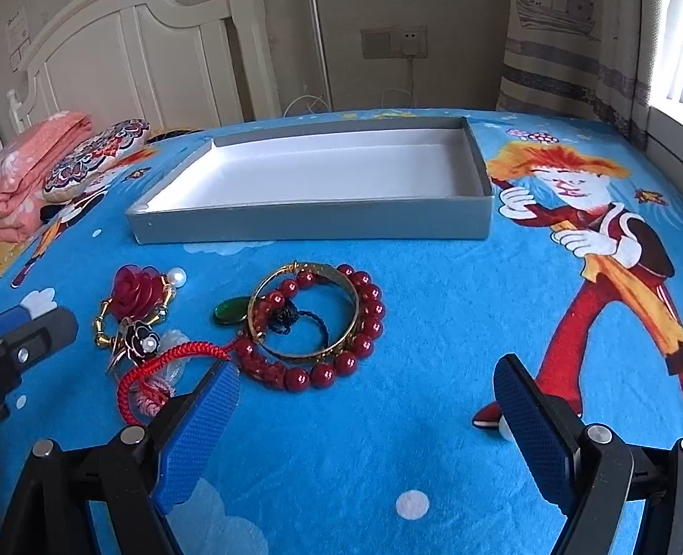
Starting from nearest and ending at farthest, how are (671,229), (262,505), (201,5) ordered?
(262,505) → (671,229) → (201,5)

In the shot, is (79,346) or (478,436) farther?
(79,346)

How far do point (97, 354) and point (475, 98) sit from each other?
1.003m

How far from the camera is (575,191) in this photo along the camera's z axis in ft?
0.839

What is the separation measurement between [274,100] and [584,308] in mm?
1005

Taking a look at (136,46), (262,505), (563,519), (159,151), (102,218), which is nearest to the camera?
(563,519)

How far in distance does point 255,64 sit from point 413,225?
88.9cm

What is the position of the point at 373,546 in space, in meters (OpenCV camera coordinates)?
(0.010, 0.101, 0.105)

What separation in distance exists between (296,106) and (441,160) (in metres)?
0.716

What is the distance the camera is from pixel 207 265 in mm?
250

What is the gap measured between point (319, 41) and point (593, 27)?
0.646m

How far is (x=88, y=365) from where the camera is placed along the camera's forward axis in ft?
0.631

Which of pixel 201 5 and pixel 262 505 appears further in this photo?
pixel 201 5

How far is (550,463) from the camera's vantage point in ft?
0.216

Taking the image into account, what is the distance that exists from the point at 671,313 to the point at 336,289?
21.5 centimetres

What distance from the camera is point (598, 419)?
120 mm

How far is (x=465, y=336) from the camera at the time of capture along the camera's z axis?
0.171 meters

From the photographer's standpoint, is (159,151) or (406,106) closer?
(159,151)

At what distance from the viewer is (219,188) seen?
0.342m

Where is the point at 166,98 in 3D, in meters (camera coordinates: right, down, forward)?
(-0.602, -0.593, 0.984)

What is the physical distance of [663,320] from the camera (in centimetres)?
14.6

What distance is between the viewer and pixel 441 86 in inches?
33.38

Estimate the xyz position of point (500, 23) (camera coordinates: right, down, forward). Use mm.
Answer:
(404, -667, 686)
